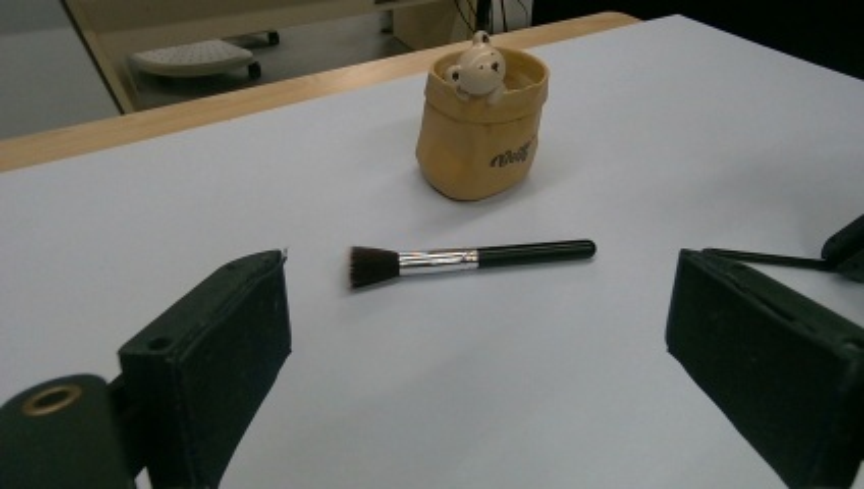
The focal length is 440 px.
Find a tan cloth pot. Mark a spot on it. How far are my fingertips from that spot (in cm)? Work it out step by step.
Where the fingertips would meet: at (471, 273), depth ≈ 11.4 cm
Tan cloth pot: at (477, 135), depth ≈ 26.8 cm
Forward = object depth − fingertip depth = 26.8 − 11.4 = 15.4 cm
Right of the fingertips ≈ 1.7 cm
Down from the fingertips ≈ -7.3 cm
Total distance = √(forward² + right² + down²) = √(15.4² + 1.7² + (-7.3)²) = 17.1 cm
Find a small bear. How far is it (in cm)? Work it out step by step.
Location: (475, 76)
Edge pixels: (462, 99), (498, 52)
Size in pixels = √((498 − 462)² + (99 − 52)²) = 59 px
Actual size ≈ 3.1 cm
Distance = focal length × actual size / size in pixels = 440 × 3.1 / 59 = 23.1 cm
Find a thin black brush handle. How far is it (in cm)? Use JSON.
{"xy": [563, 249], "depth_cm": 26.2}
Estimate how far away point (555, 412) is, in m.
0.20
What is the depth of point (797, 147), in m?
0.37
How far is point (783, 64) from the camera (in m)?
0.49
